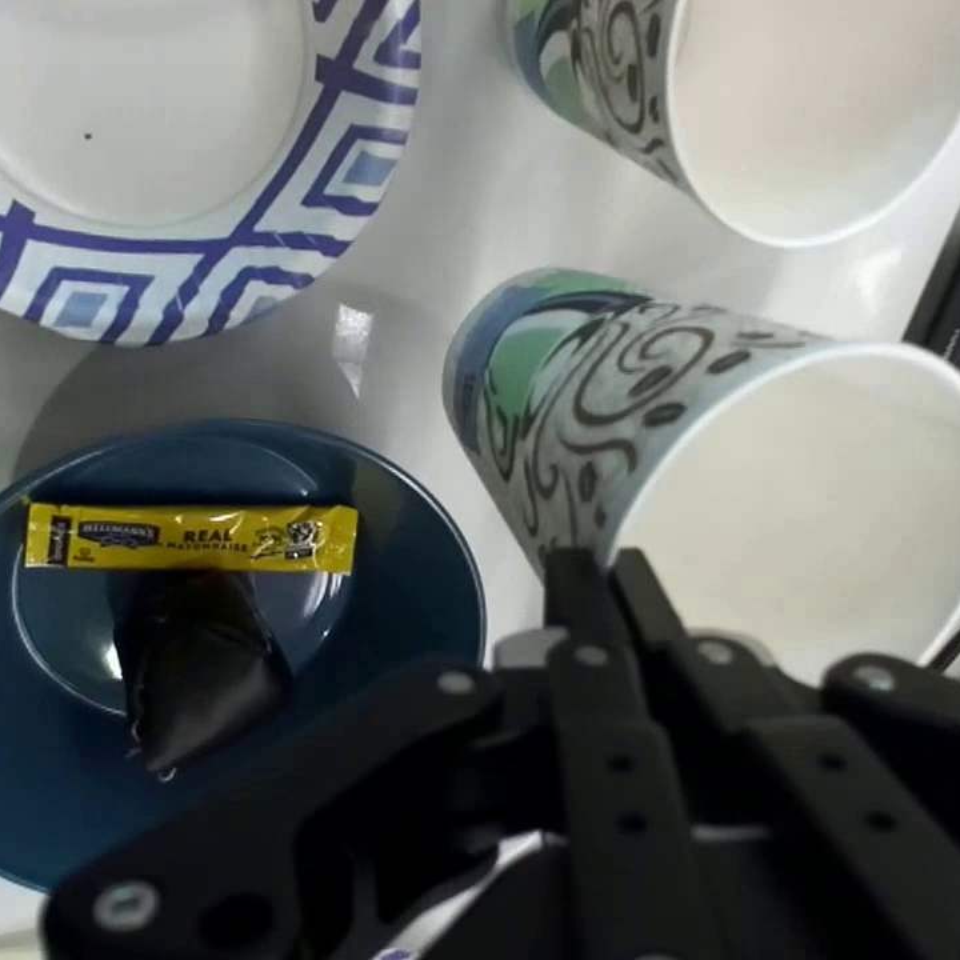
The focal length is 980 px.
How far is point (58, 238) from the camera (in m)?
0.270
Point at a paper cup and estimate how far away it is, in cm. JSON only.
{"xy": [738, 444], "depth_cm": 21.2}
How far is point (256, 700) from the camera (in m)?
0.314
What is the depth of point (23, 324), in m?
0.293
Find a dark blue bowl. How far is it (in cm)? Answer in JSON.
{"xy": [27, 782], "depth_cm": 31.9}
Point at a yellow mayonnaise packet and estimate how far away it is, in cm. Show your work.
Position in the image: (98, 538)
Opposite edges: (27, 535), (353, 540)
Size in pixels = sqrt((353 - 27)^2 + (540 - 535)^2) = 326 px
Actual size ≈ 10.8 cm
Distance = focal length * actual size / size in pixels = 980 * 10.8 / 326 = 32.5 cm
